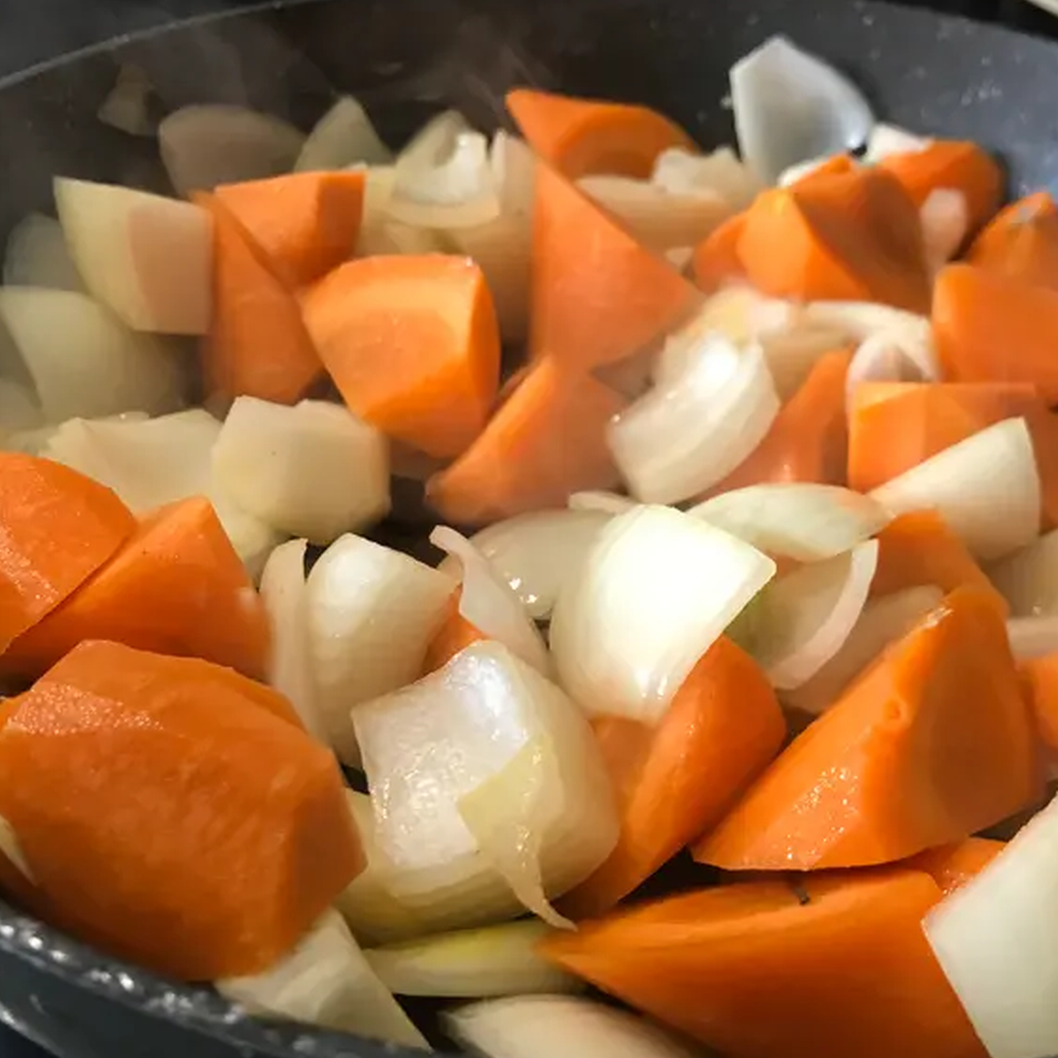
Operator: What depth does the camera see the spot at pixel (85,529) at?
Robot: Roughly 32 cm.
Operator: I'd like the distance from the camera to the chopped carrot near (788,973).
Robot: Roughly 28 cm.
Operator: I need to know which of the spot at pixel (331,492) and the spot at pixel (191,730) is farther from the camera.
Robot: The spot at pixel (331,492).
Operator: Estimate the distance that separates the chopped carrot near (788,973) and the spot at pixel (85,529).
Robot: Roughly 11 cm.
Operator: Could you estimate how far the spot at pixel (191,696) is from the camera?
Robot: Roughly 29 cm.
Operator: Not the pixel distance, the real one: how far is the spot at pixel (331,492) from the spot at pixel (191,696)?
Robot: Roughly 8 cm.
